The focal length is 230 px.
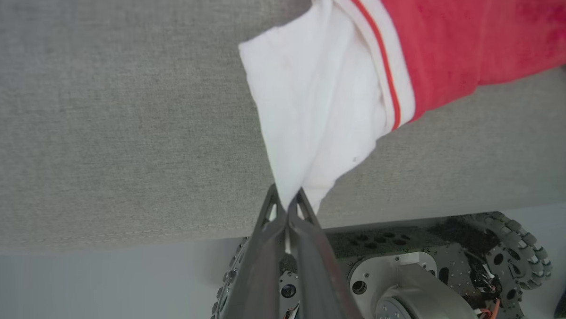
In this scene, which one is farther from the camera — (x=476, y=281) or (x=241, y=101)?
(x=476, y=281)

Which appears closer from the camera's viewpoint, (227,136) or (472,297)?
(227,136)

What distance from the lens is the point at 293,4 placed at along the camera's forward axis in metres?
0.12

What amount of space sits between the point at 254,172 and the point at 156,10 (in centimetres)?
10.7

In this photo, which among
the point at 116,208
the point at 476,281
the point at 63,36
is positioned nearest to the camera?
the point at 63,36

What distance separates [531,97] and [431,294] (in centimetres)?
30.7

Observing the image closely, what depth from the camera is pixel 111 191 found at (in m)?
0.15

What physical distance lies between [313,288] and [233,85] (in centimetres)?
11.2

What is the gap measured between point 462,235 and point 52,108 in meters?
0.60

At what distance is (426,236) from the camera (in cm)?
44.4

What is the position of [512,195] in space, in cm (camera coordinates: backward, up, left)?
(-19.0, -3.2, -20.0)

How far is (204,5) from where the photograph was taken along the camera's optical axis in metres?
0.12

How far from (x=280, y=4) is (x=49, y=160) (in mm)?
167

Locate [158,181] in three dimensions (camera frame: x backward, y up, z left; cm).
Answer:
(-14.8, -1.3, 7.9)

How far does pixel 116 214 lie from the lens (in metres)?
0.16

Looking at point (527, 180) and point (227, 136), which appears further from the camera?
point (527, 180)

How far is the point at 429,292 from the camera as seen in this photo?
335 mm

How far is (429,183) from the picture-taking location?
16.4 cm

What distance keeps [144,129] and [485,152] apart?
0.23m

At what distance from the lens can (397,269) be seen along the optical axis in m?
0.40

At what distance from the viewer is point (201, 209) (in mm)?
160

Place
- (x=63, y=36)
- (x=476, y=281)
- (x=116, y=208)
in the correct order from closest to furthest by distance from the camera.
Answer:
(x=63, y=36) < (x=116, y=208) < (x=476, y=281)

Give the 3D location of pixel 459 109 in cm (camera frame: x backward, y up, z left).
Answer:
(-14.6, 3.3, -11.6)
